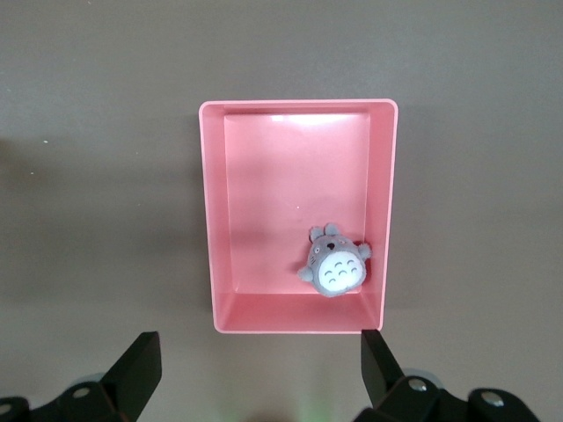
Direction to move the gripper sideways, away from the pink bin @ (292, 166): left.
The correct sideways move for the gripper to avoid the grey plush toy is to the left.
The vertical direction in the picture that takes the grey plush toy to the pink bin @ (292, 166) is up.
